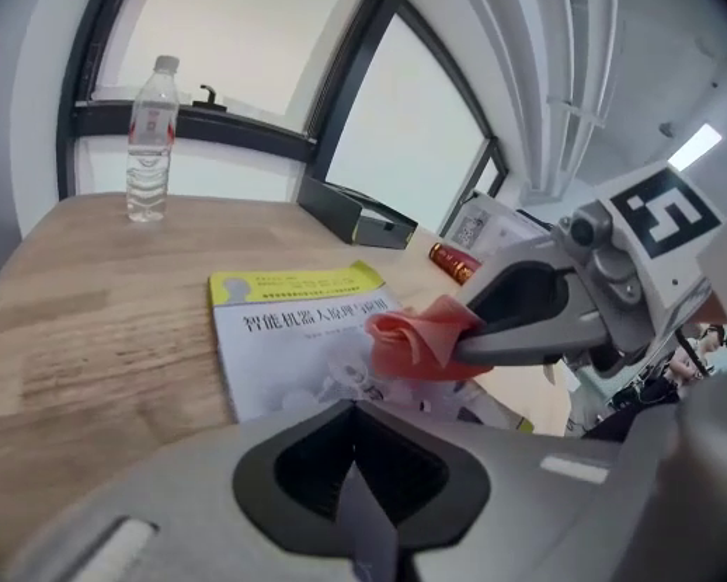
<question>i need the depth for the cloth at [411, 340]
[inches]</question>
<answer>It's roughly 4.8 inches from the lens.</answer>
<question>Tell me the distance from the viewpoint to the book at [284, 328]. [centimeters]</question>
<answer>Its depth is about 15.4 centimeters.</answer>
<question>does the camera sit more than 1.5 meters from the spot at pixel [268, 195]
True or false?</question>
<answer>false</answer>
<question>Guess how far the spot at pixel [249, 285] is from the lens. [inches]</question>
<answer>The depth is 6.9 inches.</answer>
